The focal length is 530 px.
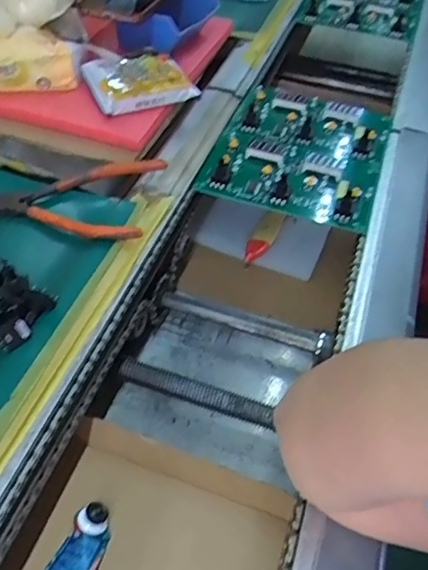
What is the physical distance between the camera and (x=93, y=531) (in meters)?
0.383

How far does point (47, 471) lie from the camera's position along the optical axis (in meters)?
0.359

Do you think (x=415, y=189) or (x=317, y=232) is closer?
(x=415, y=189)

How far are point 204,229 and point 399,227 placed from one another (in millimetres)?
220

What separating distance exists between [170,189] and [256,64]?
274 mm

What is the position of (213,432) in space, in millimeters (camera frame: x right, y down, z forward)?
(0, 128, 459)

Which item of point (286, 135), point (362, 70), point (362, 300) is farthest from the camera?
point (362, 70)

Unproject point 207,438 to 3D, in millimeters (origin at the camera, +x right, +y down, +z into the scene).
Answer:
(-5, 132, 454)

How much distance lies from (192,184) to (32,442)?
0.285 m

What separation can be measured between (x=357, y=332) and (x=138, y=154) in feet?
0.880

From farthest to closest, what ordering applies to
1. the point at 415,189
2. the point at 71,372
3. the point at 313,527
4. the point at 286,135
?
the point at 286,135 > the point at 415,189 > the point at 71,372 > the point at 313,527

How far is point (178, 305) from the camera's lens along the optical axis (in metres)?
0.511

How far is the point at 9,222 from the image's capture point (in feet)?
1.507

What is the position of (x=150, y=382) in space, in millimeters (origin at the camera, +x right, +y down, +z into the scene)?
(-54, 83, 450)

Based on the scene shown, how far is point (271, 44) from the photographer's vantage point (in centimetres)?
70.7

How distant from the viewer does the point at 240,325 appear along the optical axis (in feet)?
1.623

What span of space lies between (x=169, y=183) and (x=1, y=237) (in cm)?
15.9

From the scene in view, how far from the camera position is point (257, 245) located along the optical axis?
0.585 meters

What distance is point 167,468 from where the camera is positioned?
0.420m

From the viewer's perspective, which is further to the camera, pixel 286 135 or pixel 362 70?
pixel 362 70

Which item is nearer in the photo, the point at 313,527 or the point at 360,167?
the point at 313,527

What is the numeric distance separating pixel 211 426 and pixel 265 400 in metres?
0.058

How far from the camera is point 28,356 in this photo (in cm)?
36.8
